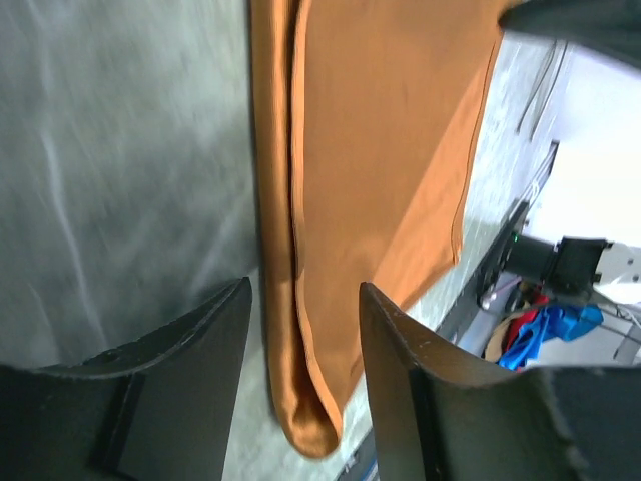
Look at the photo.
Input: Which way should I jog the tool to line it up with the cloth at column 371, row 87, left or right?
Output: Right.
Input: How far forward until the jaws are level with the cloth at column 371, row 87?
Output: 3.3 in.
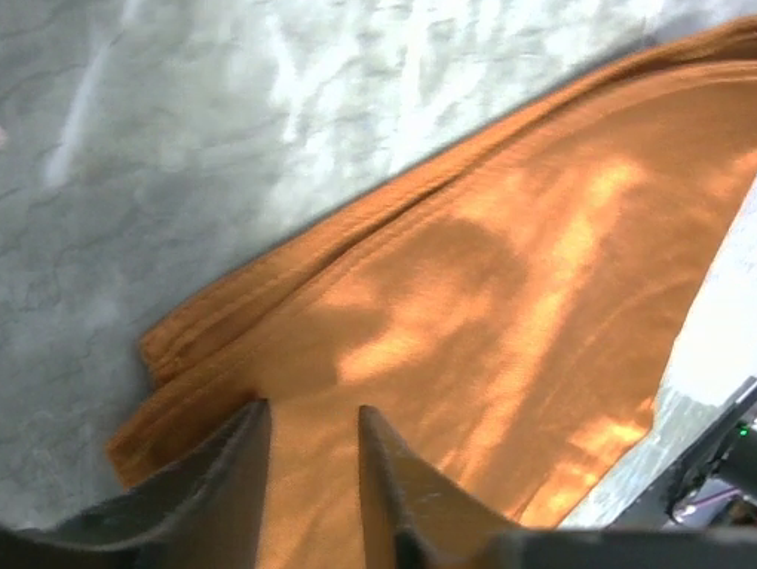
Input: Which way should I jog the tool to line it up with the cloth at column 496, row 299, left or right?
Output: Right.
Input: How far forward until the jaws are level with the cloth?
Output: 2.3 in.
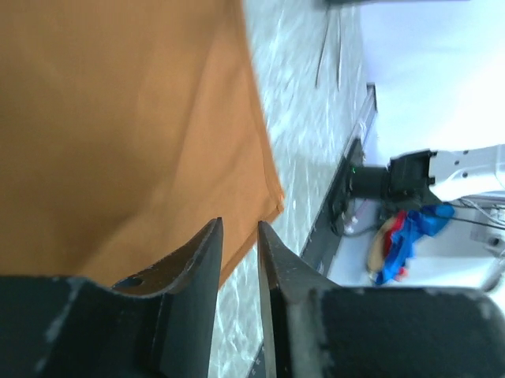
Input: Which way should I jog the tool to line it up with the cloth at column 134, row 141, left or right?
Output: Left.
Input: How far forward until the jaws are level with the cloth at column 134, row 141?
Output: 2.0 in.
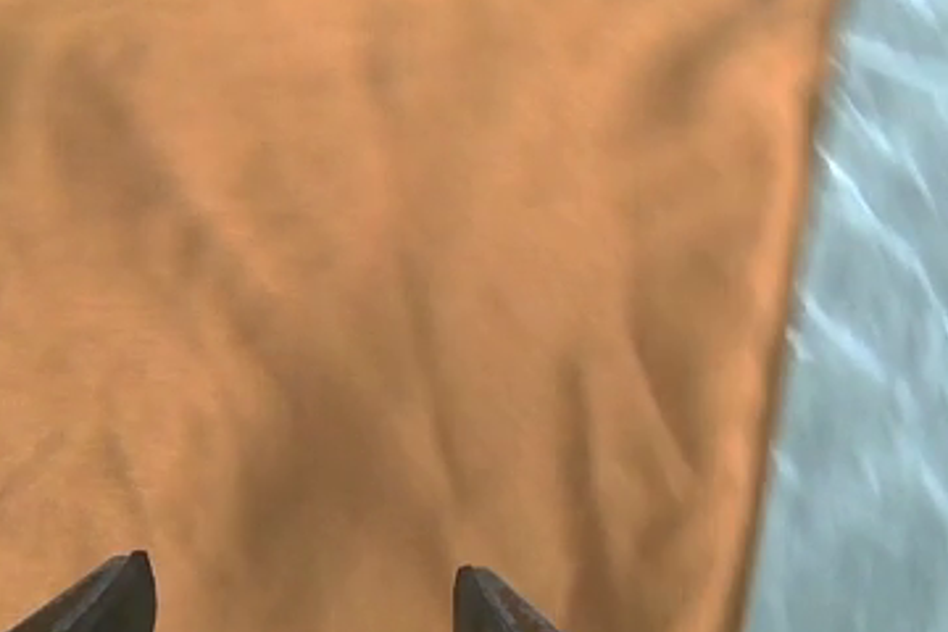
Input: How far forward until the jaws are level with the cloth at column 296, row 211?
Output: 5.2 in.
